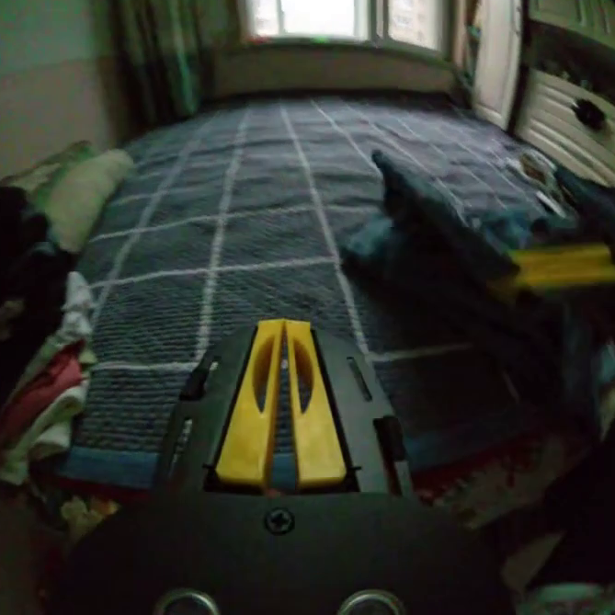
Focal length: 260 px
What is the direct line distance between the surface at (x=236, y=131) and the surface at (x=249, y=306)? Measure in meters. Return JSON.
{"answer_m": 1.157}
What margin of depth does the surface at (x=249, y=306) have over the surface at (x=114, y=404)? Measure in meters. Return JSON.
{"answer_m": 0.124}
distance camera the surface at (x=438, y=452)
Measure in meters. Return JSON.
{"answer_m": 0.274}
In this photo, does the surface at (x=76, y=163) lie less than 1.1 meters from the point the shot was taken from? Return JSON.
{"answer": true}
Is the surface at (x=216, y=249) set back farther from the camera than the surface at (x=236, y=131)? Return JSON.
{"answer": false}
